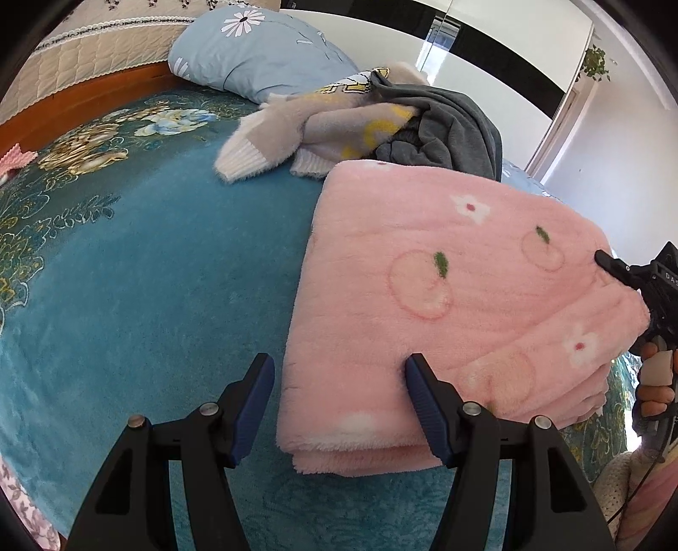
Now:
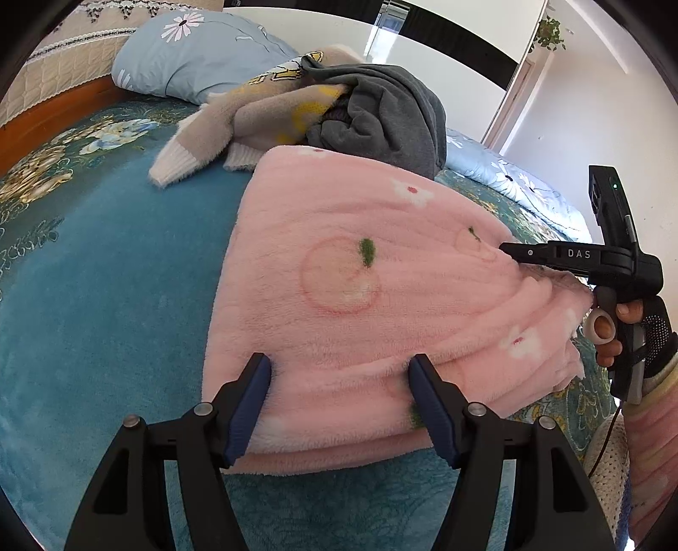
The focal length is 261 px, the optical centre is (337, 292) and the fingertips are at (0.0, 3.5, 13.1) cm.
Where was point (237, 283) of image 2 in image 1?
[319, 287]
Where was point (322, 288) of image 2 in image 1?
[407, 294]
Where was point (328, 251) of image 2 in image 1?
[408, 261]
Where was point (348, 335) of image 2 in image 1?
[428, 340]
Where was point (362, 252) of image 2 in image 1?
[438, 264]
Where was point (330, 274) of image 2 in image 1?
[412, 282]
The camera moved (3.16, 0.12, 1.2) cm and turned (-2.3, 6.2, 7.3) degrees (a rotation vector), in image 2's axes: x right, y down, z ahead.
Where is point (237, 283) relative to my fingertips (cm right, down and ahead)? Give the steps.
Match in image 1: (319, 287)
Lens distortion: too large to triangulate
Estimated depth: about 13.0 cm
Right of the camera: about -5.3 cm
Down from the camera: about -0.4 cm
Offset = (right, down, depth) - fingertips = (-5.3, -0.4, 13.0) - (0.0, 3.5, 13.1) = (-5.3, -3.9, -0.1) cm
If I closed now, would that point be between the fingertips? no
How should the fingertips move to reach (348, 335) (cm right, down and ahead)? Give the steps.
Match in image 1: (428, 340)
Lens distortion: too large to triangulate
Estimated depth: about 12.0 cm
Right of the camera = (x - centre x) * depth / focal length = (348 - 337) * 12.0 / 261 = 0.5 cm
Down from the camera = (y - centre y) * depth / focal length = (335 - 292) * 12.0 / 261 = 2.0 cm
Offset = (right, down, depth) - fingertips = (0.5, 2.0, 12.0) - (0.0, 3.5, 13.1) = (0.5, -1.5, -1.1) cm
If I closed now, would that point be between the fingertips? maybe
